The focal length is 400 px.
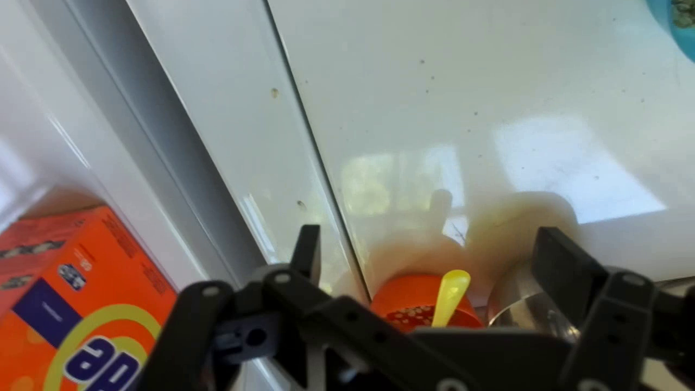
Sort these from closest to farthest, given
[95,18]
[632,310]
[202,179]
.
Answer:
[632,310]
[95,18]
[202,179]

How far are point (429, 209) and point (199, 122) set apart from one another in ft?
0.660

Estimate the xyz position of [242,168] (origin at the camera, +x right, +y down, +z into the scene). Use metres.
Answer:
(-0.089, -0.024, 0.328)

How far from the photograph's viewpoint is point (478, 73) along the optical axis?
0.905ft

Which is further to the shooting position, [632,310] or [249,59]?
[249,59]

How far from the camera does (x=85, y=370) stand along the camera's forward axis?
308 millimetres

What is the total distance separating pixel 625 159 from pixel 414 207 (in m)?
0.168

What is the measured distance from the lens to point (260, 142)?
315 millimetres

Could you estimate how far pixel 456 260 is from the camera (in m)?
0.383

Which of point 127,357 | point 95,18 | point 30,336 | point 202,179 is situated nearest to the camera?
point 30,336

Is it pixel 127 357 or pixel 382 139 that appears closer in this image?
pixel 382 139

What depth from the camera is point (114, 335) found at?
0.339 meters

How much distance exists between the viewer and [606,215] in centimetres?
34.4

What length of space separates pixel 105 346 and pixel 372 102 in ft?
0.963

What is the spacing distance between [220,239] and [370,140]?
218 millimetres

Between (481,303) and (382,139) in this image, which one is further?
(481,303)

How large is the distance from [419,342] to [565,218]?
0.311 meters

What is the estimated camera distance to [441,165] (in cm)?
31.9

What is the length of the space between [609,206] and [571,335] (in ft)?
0.397

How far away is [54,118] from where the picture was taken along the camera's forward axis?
0.309 m

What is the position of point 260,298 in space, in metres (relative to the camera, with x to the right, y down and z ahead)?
(-0.025, 0.029, 0.112)

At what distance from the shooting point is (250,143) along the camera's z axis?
316mm

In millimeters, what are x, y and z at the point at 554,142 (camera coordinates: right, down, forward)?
(155, -41, 304)
